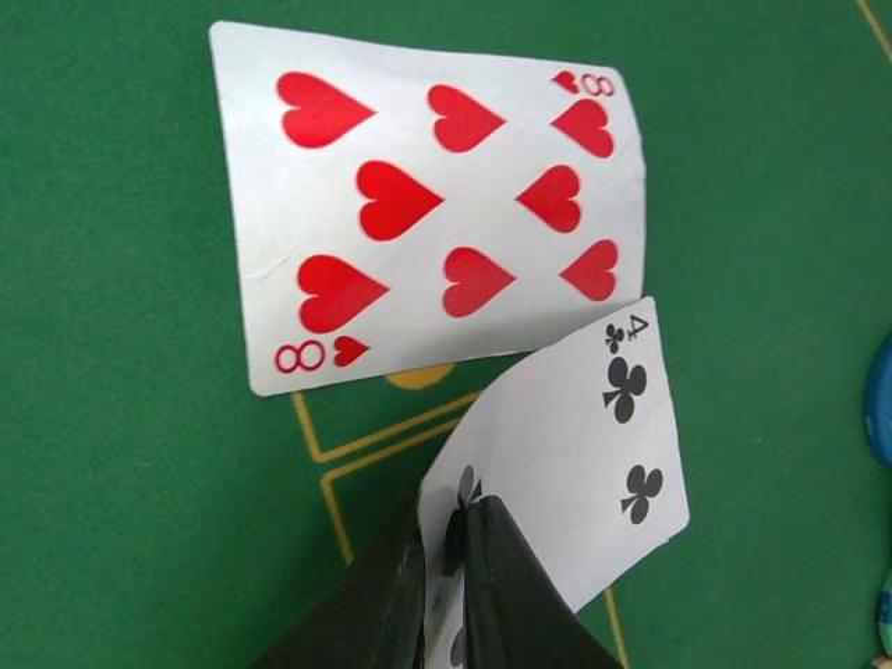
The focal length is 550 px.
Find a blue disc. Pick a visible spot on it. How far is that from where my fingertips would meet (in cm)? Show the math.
Where the fingertips would meet: at (453, 517), depth ≈ 9.6 cm
Blue disc: at (878, 403), depth ≈ 16.7 cm
Ahead = object depth - fingertip depth = 16.7 - 9.6 = 7.1 cm
Right of the fingertips ≈ 13.3 cm
Down from the fingertips ≈ -1.0 cm
Total distance = √(ahead² + right² + down²) = √(7.1² + 13.3² + (-1.0)²) = 15.1 cm
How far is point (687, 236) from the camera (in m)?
0.133
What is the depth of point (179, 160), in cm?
8.6
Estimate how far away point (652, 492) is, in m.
0.130
